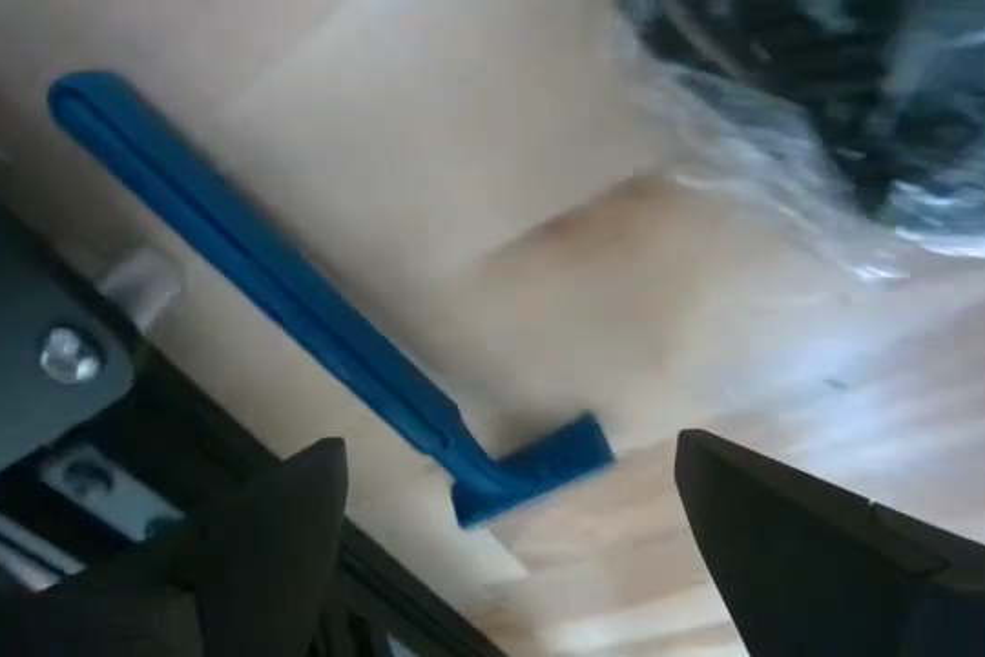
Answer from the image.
How much left-right adjustment before the fingers are lined up with the crinkly dark packet @ 823,110 (millimeters)? Just the number. Positive means left.
=> -40
How much higher or lower than the tool line is the thin blue razor @ 303,329, as seen by the wrist camera (millimeters)? Just the number. Count up as positive.
=> 19
Tell me how much farther the gripper must advance to line up with the thin blue razor @ 303,329. [millimeters] Just the number.
=> 6
wrist view, how much up or down to line the jaws with the crinkly dark packet @ 823,110 (millimeters)? Just the number. Count up as positive.
=> 57
Would you say the thin blue razor @ 303,329 is left or right of the gripper?
=> left
